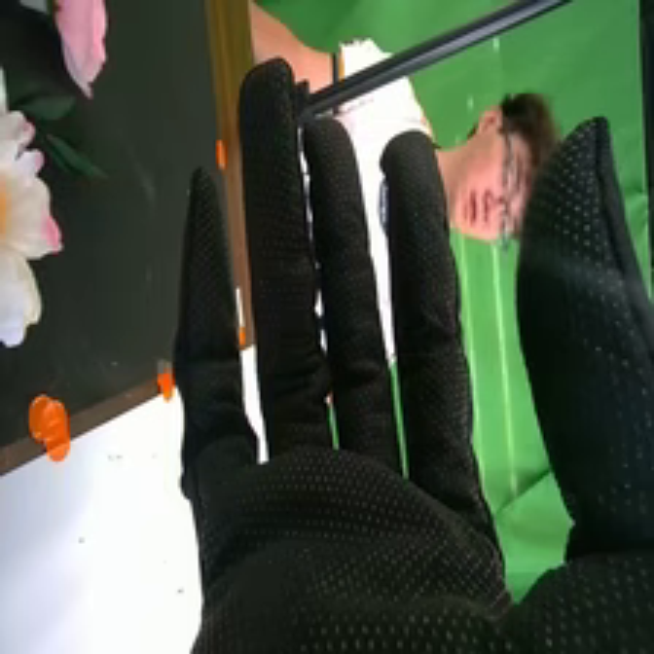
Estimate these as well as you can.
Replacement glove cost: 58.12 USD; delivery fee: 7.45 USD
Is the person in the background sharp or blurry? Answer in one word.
Blurry
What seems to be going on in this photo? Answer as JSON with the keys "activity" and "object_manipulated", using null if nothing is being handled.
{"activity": "holding an open black gloved hand up in front of the camera", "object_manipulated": null}
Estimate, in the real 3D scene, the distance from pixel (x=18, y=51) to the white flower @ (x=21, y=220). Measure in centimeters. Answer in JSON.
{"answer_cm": 6.1}
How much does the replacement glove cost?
The replacement glove costs 58.12 USD.
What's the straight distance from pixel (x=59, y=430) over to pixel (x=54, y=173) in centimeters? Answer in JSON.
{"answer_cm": 7.7}
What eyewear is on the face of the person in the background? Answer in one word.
Glasses
